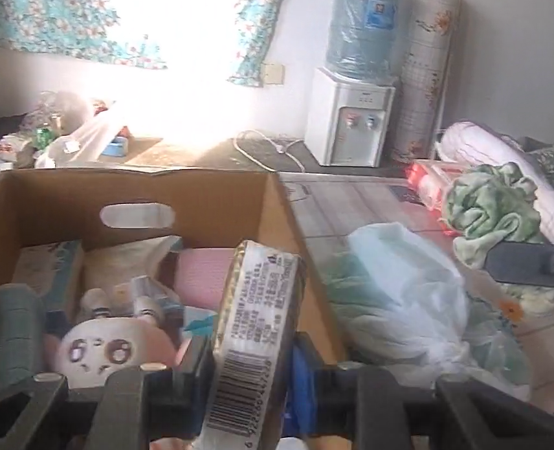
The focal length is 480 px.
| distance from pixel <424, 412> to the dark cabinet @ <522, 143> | Not in view |
